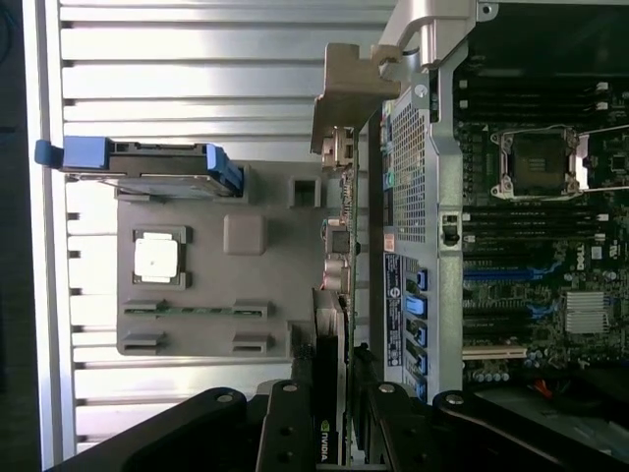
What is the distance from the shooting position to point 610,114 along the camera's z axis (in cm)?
40.9

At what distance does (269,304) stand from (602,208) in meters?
0.372

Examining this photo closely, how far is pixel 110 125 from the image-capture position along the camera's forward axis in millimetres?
408

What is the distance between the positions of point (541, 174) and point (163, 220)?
400 millimetres

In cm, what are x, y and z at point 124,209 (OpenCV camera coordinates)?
(-19.7, -3.2, 40.1)

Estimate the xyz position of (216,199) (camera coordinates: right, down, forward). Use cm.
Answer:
(-9.4, -4.0, 37.7)

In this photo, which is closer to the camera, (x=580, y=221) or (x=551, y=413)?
(x=551, y=413)

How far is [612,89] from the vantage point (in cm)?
40.8

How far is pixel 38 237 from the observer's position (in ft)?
1.328

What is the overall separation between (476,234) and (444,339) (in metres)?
0.186

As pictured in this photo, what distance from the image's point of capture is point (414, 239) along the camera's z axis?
1.000 feet

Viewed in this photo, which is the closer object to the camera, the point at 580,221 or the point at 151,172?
the point at 151,172

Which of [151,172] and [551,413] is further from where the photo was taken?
[551,413]

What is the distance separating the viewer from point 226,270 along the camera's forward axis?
0.410 meters

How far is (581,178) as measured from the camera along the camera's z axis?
1.307ft

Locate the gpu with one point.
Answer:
(326, 432)

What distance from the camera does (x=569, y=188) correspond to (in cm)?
40.3

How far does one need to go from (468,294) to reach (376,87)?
345mm
